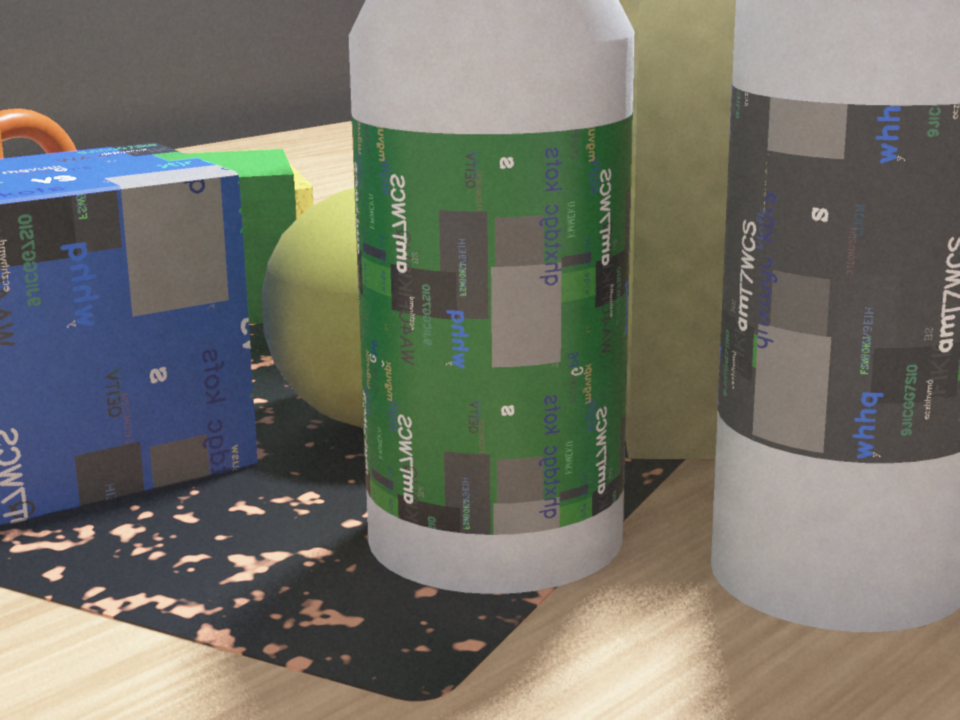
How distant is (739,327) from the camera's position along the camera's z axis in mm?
310

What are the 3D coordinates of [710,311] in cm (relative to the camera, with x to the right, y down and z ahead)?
(6.4, -1.3, 39.2)

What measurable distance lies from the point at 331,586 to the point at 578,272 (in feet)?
0.310

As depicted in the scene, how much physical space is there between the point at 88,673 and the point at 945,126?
20.7 centimetres

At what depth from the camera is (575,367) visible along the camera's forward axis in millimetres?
317

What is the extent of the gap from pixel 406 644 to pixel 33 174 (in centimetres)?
16.6

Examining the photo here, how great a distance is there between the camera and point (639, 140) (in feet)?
1.239

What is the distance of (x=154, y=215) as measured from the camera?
14.48 inches

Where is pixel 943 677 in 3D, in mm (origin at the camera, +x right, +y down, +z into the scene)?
(96, 66, 294)

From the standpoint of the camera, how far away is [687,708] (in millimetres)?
284

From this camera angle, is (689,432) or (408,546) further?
(689,432)

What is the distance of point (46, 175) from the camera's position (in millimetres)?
376

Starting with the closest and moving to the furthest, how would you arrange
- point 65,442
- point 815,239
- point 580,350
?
1. point 815,239
2. point 580,350
3. point 65,442

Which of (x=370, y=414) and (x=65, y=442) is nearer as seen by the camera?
(x=370, y=414)

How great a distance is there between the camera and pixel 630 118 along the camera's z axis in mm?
318

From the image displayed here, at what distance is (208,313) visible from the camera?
38.4cm

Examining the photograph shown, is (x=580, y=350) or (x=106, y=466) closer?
(x=580, y=350)

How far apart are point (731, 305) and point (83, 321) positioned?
0.543ft

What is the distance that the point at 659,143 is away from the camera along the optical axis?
1.239 ft

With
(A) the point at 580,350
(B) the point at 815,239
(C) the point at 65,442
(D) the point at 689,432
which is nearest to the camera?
(B) the point at 815,239

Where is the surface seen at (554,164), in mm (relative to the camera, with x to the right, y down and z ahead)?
(16, -41, 300)

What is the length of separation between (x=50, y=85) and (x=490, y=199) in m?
0.692

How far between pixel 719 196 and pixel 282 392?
0.162m
